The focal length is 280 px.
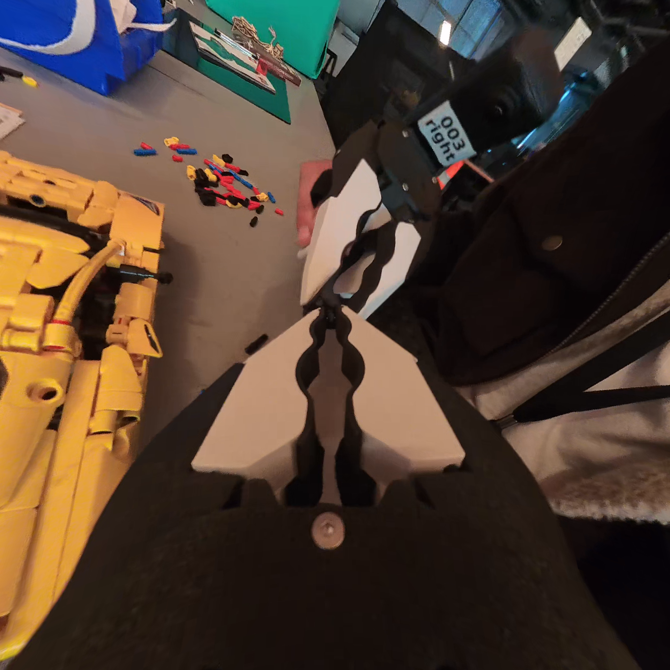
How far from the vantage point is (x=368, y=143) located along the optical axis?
18.1 centimetres

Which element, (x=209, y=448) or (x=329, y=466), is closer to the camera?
(x=209, y=448)

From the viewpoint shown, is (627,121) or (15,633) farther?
(627,121)

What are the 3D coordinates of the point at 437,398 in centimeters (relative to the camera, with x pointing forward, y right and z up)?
(8.2, 3.0, -1.8)

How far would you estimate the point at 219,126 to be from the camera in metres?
0.423

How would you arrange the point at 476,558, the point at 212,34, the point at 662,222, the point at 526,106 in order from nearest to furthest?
the point at 476,558
the point at 526,106
the point at 662,222
the point at 212,34

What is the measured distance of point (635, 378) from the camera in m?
0.196

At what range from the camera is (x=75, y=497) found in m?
0.091

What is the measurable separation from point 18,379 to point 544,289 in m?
0.329

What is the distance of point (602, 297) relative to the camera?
21.2 cm

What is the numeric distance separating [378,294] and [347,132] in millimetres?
1182

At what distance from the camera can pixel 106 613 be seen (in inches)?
1.60

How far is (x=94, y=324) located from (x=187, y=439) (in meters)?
0.112

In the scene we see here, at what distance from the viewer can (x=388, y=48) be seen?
1.003m

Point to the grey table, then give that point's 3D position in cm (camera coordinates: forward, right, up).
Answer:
(232,275), at (25.5, -9.3, 5.4)

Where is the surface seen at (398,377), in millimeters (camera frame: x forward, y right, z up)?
(89, 20, -14)

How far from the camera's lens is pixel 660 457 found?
0.179 metres

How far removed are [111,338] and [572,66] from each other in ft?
23.373
